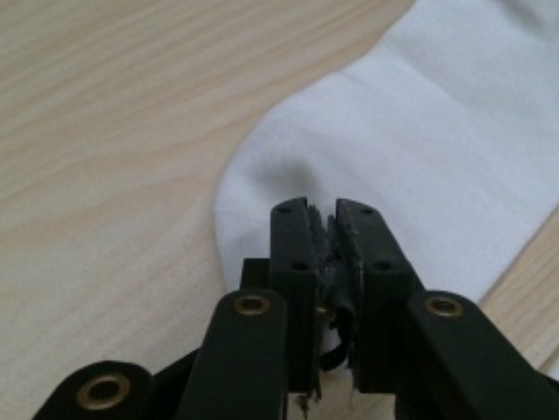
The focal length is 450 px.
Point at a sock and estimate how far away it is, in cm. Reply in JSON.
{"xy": [525, 70], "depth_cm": 16.0}
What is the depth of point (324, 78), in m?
0.156
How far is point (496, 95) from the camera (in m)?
0.155
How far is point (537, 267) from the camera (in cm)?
12.7
